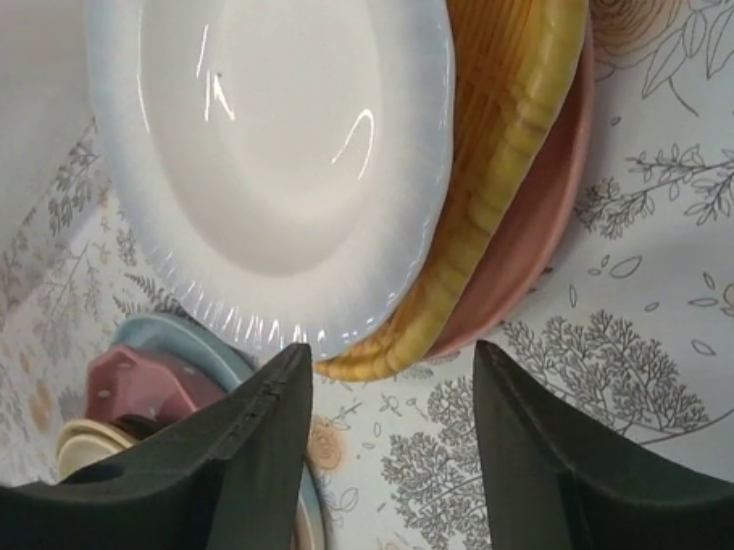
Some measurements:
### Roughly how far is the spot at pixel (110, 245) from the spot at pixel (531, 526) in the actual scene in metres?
0.382

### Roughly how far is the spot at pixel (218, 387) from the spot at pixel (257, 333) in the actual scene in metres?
0.128

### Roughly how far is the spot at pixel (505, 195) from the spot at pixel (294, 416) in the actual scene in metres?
0.088

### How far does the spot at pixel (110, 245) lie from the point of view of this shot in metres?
0.411

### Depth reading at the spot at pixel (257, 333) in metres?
0.227

